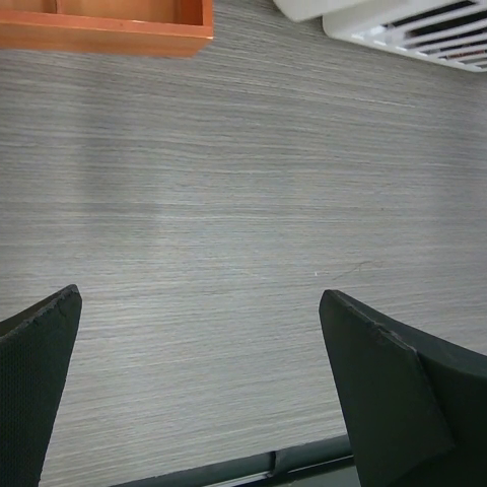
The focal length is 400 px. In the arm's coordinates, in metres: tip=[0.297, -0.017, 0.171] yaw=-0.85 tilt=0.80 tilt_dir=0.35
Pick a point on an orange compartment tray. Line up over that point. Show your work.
Orange compartment tray: pixel (50, 25)
Spot straight below the gripper: (131, 241)
Error right in the picture: about -0.050 m
Error up in the picture: about 0.126 m
Picture right, in the arm's axes = (cos(yaw), sin(yaw)) = (cos(-0.85), sin(-0.85)) = (0.660, -0.751)
Picture up, in the arm's axes = (-sin(yaw), cos(yaw)) = (0.751, 0.660)
Move = error right * picture right + error up * picture up = -0.050 * (0.660, -0.751) + 0.126 * (0.751, 0.660) = (0.062, 0.121) m
Target = tip + move = (0.297, -0.017) + (0.062, 0.121) = (0.359, 0.104) m
Distance to move = sqrt(0.062^2 + 0.121^2) = 0.136 m
Lined up to begin with (within 0.02 m)? 0.136 >= 0.02, so no
